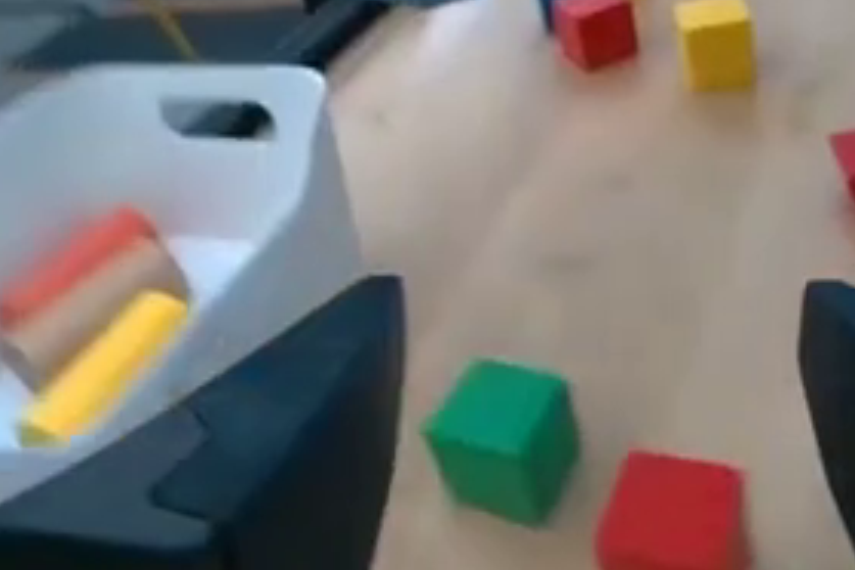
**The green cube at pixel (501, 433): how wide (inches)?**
Approximately 1.6in

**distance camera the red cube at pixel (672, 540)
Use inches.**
Approximately 8.7in

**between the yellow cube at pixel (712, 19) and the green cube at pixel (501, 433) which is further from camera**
The yellow cube

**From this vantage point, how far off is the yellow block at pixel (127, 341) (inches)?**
Approximately 12.7in

